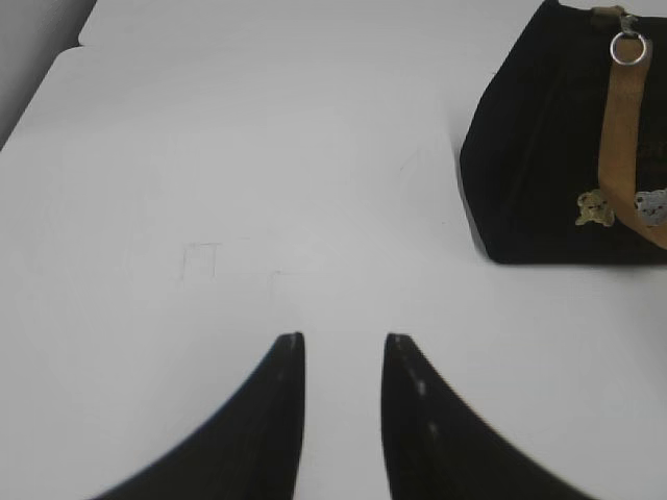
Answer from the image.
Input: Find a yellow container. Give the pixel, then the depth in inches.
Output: can't see any yellow container
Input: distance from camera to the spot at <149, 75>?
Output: 25.1 in
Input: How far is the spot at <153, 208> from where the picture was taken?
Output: 19.5 in
